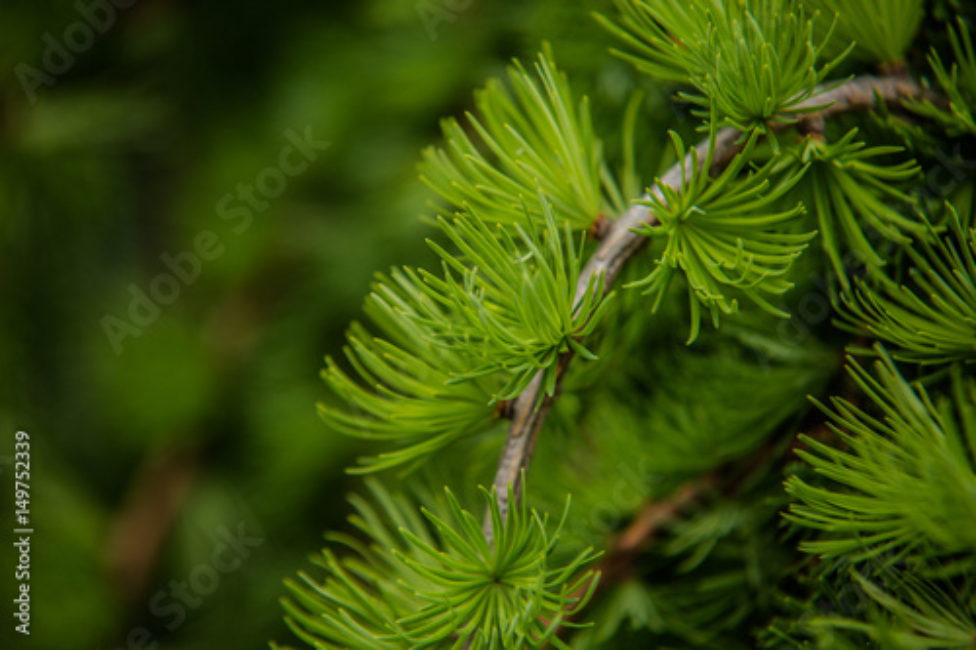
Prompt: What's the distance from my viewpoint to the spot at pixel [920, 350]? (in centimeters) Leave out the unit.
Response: 13.3

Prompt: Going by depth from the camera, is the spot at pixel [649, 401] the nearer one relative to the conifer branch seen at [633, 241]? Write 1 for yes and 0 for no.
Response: 0

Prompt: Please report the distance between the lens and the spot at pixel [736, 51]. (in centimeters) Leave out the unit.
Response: 12.8

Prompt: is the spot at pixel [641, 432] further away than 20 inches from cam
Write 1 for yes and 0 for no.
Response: 0

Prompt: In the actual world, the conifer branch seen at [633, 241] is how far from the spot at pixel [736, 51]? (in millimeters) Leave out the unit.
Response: 29

